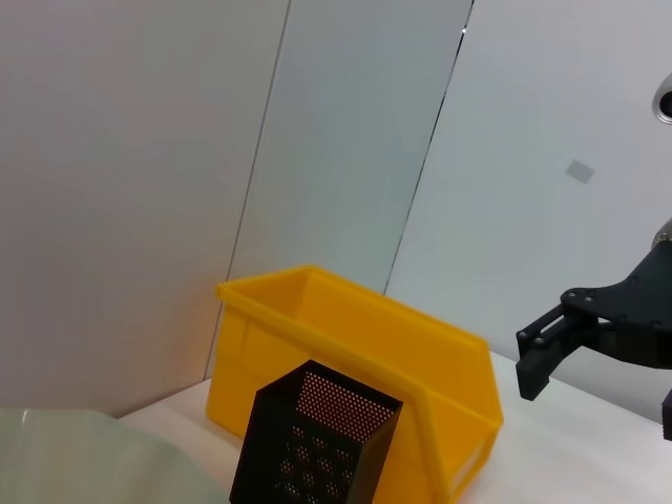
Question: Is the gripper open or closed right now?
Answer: The gripper looks open, with a gap between its black fingers.

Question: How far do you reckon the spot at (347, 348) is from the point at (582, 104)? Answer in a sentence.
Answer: The segment joining the spot at (347, 348) and the point at (582, 104) has a length of 534mm.

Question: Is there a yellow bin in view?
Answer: Yes, there is.

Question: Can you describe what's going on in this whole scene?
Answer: A yellow open-topped bin sits on a white surface in front of pale wall panels, with a black mesh holder in front of it. Part of a black gripper reaches in from the right, and a smooth pale object is cut off at the lower left. The view is tilted.

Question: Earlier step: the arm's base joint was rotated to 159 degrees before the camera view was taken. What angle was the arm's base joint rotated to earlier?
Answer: The base joint was rotated to 159 degrees.

